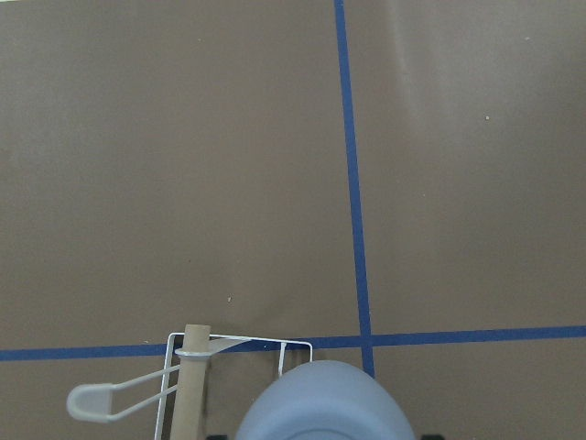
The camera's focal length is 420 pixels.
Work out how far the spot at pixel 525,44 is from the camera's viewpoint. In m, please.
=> Roughly 0.448 m
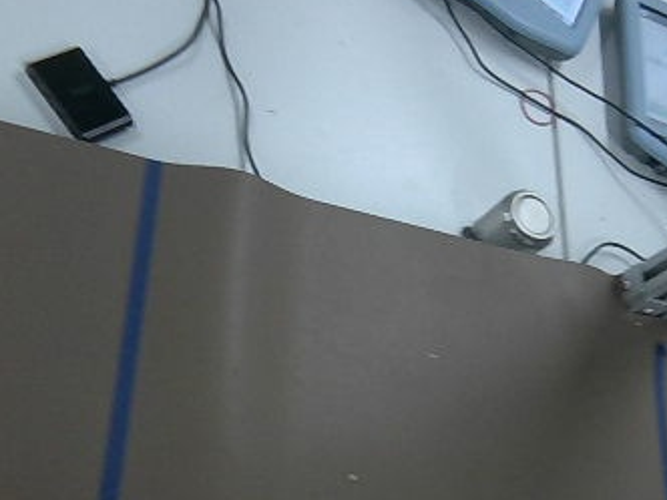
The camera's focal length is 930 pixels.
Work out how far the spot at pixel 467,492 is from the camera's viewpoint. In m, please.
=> Roughly 0.578 m
